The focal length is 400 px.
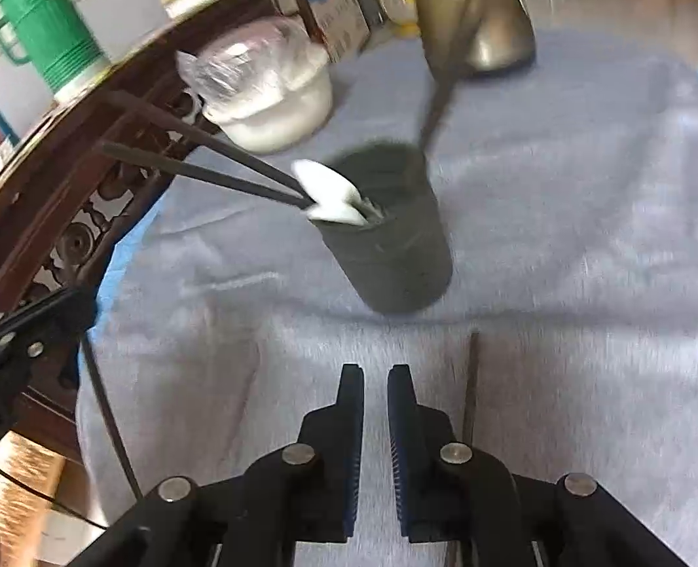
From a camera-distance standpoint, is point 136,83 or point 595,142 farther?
point 136,83

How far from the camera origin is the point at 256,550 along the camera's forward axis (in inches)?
2.20

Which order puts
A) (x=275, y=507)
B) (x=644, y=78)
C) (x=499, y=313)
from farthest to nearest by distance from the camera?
(x=644, y=78), (x=499, y=313), (x=275, y=507)

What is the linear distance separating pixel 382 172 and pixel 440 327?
0.11m

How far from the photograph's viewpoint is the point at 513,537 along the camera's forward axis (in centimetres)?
5.4

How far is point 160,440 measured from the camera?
0.987 feet

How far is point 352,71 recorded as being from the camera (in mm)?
600

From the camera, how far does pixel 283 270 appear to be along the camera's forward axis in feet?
1.20

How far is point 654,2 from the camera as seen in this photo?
1.72 metres

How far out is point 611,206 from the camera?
0.901ft

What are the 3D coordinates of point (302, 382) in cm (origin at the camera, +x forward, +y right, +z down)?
(28.8, -3.5, 7.3)

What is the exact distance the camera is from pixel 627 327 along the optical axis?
218 millimetres

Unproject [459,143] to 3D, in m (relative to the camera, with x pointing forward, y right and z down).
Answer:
(0.388, 0.114, -0.145)

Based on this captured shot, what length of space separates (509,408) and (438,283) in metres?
0.10

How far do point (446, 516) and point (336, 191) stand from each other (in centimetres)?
18.4

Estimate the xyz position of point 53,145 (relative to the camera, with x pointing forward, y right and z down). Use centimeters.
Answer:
(41.1, -40.2, -18.0)

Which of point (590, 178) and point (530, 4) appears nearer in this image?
point (590, 178)

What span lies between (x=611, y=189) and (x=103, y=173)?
632 mm

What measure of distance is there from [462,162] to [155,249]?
0.38m

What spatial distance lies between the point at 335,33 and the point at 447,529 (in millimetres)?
2397

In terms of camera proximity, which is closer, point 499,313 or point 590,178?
point 499,313

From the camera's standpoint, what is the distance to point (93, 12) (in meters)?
1.21

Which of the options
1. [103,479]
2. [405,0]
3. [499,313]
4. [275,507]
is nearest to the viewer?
[275,507]
